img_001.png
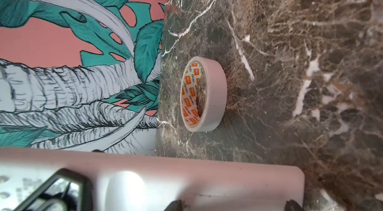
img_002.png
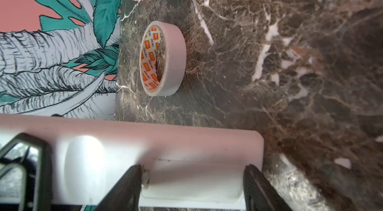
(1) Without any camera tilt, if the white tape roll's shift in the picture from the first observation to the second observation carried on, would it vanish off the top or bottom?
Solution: Top.
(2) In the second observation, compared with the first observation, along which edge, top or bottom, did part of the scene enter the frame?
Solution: Bottom.
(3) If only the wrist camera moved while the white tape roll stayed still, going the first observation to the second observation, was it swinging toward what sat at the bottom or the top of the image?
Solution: The bottom.
